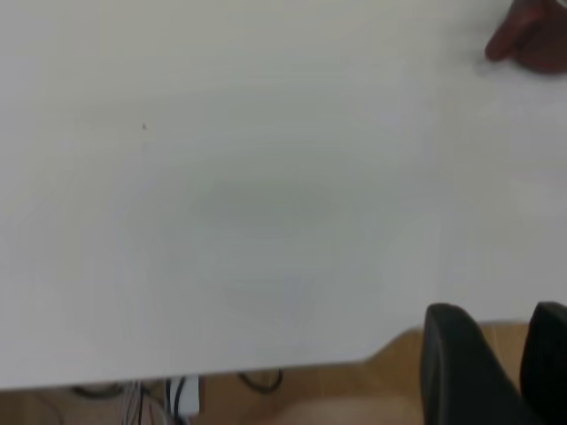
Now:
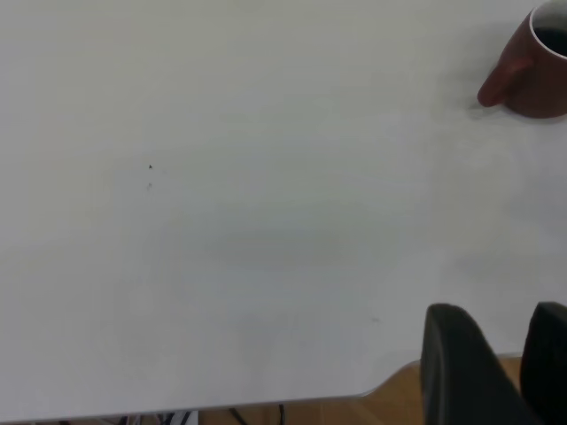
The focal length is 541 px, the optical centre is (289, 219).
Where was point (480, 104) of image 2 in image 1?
[488, 58]
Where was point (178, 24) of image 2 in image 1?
out of view
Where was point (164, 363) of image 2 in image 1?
[161, 328]
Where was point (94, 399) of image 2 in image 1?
[91, 364]
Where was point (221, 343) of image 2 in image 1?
[218, 308]
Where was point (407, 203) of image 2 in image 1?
[409, 164]
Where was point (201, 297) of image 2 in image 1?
[198, 262]
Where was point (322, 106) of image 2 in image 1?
[322, 61]
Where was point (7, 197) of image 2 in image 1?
out of view
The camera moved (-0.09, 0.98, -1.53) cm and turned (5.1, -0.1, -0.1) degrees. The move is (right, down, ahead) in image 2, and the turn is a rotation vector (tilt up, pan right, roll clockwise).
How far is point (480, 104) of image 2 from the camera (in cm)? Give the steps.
Same point in image 1: (488, 58)
Lens distortion: small
With the camera's turn undone = (488, 58) rotated by (-5.1, 0.1, 0.1) degrees = (485, 109)
Shift in x = 485 - 480 = 5 px, too small to triangulate
Depth ~ 57.5 cm
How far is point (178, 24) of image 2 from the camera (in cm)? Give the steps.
Same point in image 1: out of view, so can't triangulate
Depth ~ 62.9 cm
